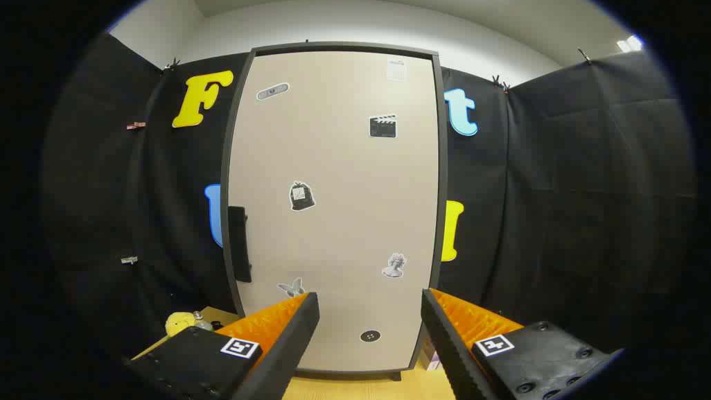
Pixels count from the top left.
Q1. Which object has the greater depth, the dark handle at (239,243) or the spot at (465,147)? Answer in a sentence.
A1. Checking the dark handle at (239,243) against the spot at (465,147), the farther from the camera turns out to be the spot at (465,147).

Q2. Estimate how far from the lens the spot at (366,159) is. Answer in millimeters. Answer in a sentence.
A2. Relative to the camera, the spot at (366,159) sits at a depth of 337 mm.

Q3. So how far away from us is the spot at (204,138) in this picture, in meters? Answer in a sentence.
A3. The camera sees the spot at (204,138) at a depth of 0.72 m.

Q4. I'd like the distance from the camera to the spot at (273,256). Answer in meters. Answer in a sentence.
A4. The distance between the lens and the spot at (273,256) is 0.34 m.

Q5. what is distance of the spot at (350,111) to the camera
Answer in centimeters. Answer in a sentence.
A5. The spot at (350,111) appears at a camera distance of 33 cm.

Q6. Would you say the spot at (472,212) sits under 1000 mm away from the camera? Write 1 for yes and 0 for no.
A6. 1

